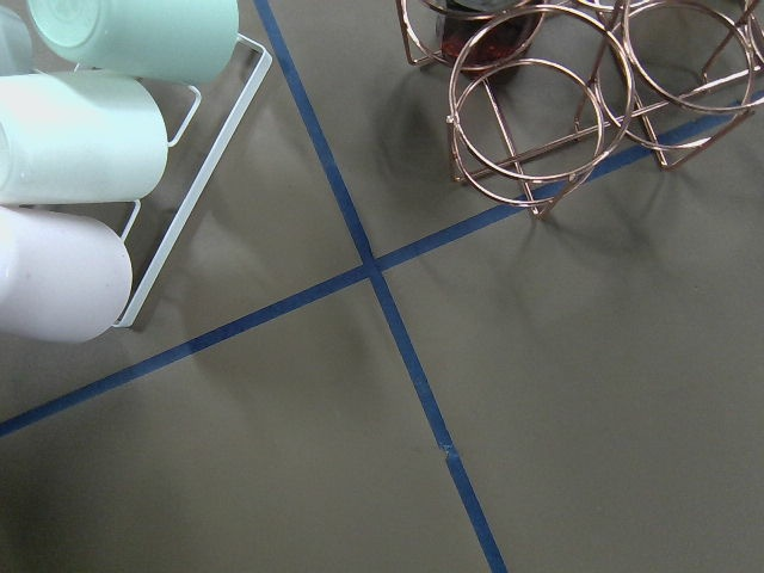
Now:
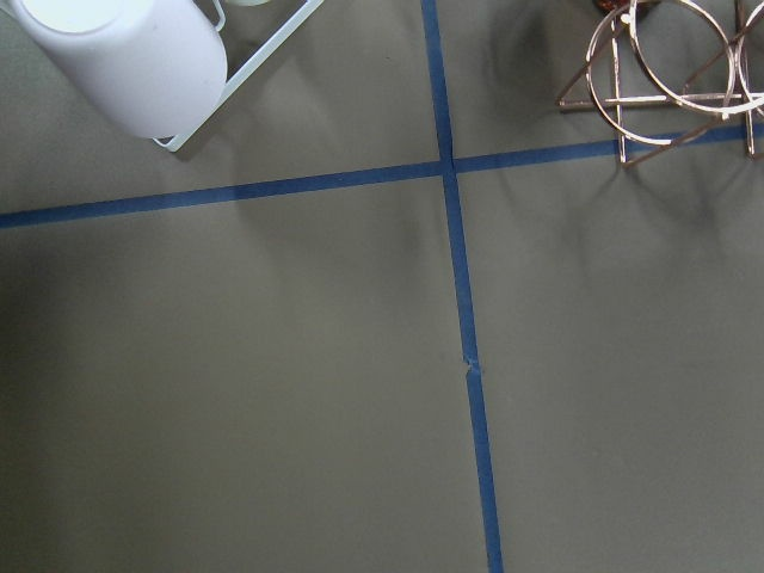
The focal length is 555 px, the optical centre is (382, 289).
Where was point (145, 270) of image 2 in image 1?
[131, 439]
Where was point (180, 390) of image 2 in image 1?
[188, 542]
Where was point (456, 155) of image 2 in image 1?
[376, 255]
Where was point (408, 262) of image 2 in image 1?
[360, 366]
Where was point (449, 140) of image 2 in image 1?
[366, 242]
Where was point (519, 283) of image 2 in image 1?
[471, 358]
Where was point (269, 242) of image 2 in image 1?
[231, 384]
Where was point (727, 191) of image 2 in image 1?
[652, 209]
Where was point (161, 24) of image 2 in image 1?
[35, 268]
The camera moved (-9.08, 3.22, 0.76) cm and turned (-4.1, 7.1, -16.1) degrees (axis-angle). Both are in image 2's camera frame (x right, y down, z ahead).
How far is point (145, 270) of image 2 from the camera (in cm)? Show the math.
In image 1: (131, 439)
Lens distortion: small
Without the rotation = (131, 439) rotated by (4.1, -7.1, 16.1) degrees = (18, 317)
Disparity in x = 18 - 145 = -127 px
Pixels from centre = 18 - 382 = -364 px
Depth = (focal length · move right - pixels from centre · move ahead) / disparity = (555 · (-9.08) - (-364) · 0.76) / (-127) = (-5039.4 - (-276.64)) / (-127) = -4762.76 / (-127) = 37.5 cm
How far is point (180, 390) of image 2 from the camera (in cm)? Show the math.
In image 1: (188, 542)
Lens distortion: small
Without the rotation = (188, 542) rotated by (4.1, -7.1, 16.1) degrees = (53, 435)
Disparity in x = 53 - 180 = -127 px
Pixels from centre = 53 - 382 = -329 px
Depth = (focal length · move right - pixels from centre · move ahead) / disparity = (555 · (-9.08) - (-329) · 0.76) / (-127) = (-5039.4 - (-250.04)) / (-127) = -4789.36 / (-127) = 37.7 cm
